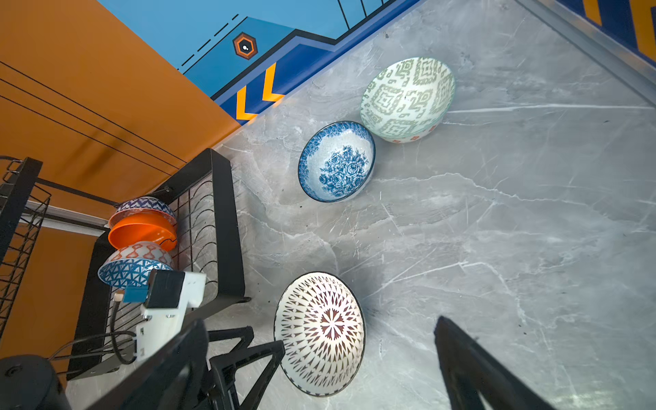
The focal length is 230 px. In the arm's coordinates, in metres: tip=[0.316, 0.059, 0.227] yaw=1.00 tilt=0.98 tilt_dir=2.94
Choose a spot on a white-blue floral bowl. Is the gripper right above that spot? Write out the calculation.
White-blue floral bowl: at (338, 155)
Going straight down, the gripper lands at: (405, 314)
Error right in the image ≈ -0.070 m
Error up in the image ≈ 0.219 m
Image right, in the arm's axes = (cos(yaw), sin(yaw)) = (cos(1.00), sin(1.00)) = (0.540, 0.841)
Image up, in the arm's axes = (-sin(yaw), cos(yaw)) = (-0.841, 0.540)
Move = error right × image right + error up × image up = -0.070 × (0.540, 0.841) + 0.219 × (-0.841, 0.540) = (-0.222, 0.059) m
New position = tip + move = (0.316, 0.059) + (-0.222, 0.059) = (0.094, 0.118) m
Distance to move = √((-0.222)² + 0.059²) = 0.230 m
Lined up (within 0.02 m)? 0.230 ≥ 0.02, so no
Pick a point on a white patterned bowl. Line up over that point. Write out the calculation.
White patterned bowl: at (408, 94)
Going straight down, the gripper lands at: (405, 314)
Error right in the image ≈ 0.050 m
Error up in the image ≈ 0.284 m
Image right, in the arm's axes = (cos(yaw), sin(yaw)) = (cos(1.00), sin(1.00)) = (0.540, 0.841)
Image up, in the arm's axes = (-sin(yaw), cos(yaw)) = (-0.841, 0.540)
Move = error right × image right + error up × image up = 0.050 × (0.540, 0.841) + 0.284 × (-0.841, 0.540) = (-0.212, 0.195) m
New position = tip + move = (0.316, 0.059) + (-0.212, 0.195) = (0.104, 0.254) m
Distance to move = √((-0.212)² + 0.195²) = 0.288 m
Lined up before the move (within 0.02 m)? 0.288 ≥ 0.02, so no
